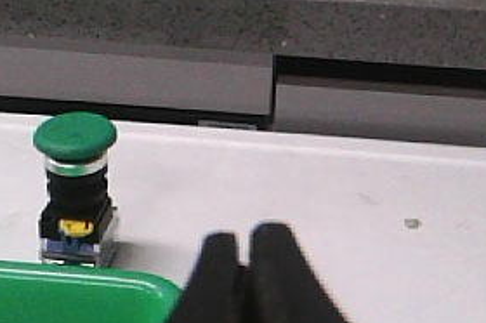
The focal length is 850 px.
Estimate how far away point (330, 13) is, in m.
0.52
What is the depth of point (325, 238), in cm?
45.6
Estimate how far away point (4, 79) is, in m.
0.58
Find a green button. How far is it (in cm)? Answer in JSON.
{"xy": [77, 136], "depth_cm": 39.6}
